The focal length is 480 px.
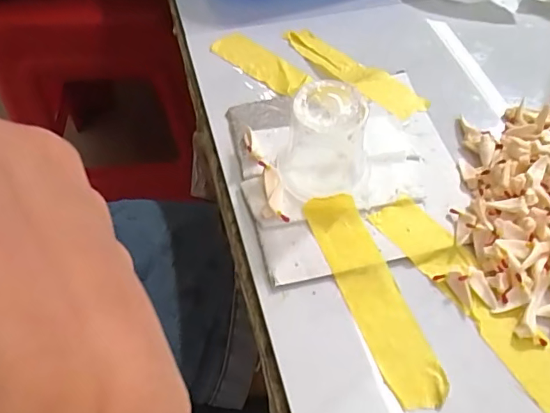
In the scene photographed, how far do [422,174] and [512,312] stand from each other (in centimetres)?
6.5

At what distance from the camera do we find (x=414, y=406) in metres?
0.152

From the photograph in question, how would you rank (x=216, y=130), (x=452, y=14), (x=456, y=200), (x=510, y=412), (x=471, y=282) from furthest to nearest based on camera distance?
(x=452, y=14) > (x=216, y=130) > (x=456, y=200) > (x=471, y=282) > (x=510, y=412)

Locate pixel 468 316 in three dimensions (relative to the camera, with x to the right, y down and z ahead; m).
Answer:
(0.069, 0.039, 0.168)

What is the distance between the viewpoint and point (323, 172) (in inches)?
7.69

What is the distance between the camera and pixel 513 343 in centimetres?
16.3

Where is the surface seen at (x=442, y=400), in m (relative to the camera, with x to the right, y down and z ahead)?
(0.054, 0.062, 0.152)

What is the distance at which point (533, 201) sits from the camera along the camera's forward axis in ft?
0.594

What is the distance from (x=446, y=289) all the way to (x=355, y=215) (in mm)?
43

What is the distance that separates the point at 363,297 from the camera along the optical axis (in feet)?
0.567

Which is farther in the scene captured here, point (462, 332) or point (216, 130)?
point (216, 130)

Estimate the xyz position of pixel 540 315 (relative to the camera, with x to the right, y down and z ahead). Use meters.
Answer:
(0.095, 0.039, 0.167)

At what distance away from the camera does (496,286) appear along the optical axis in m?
0.171

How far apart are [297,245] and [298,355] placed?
40mm

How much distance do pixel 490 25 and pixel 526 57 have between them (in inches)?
2.06

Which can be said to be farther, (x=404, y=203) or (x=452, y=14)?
(x=452, y=14)

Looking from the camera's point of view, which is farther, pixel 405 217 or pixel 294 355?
pixel 405 217

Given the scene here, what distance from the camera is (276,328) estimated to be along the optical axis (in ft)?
0.551

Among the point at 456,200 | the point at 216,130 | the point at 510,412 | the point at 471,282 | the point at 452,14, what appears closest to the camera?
the point at 510,412

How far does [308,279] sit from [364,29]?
0.172 metres

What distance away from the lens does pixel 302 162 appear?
19.8cm

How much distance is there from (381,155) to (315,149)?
0.092ft

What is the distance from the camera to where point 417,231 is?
184 millimetres
